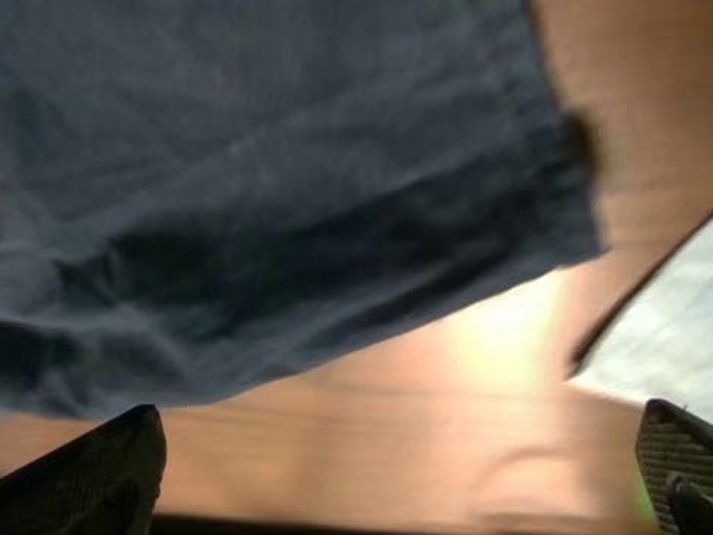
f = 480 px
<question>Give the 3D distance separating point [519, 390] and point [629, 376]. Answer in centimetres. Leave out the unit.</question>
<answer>4.2</answer>
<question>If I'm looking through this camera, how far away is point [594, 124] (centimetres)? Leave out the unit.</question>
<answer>12.2</answer>
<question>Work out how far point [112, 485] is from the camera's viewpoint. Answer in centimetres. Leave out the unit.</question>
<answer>8.5</answer>
